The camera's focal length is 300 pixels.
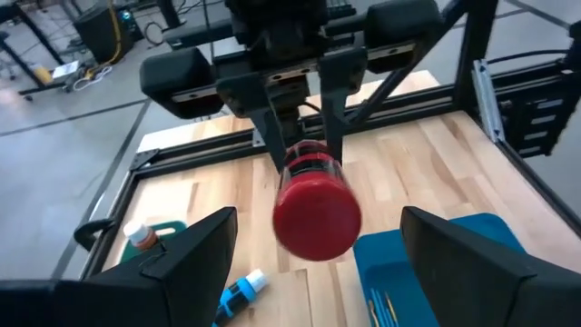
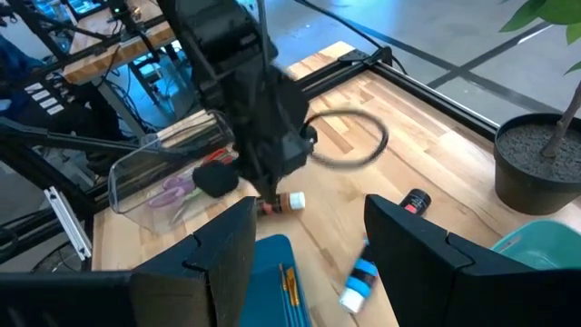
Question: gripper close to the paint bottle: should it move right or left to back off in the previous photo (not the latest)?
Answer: right

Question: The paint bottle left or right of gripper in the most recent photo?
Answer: right

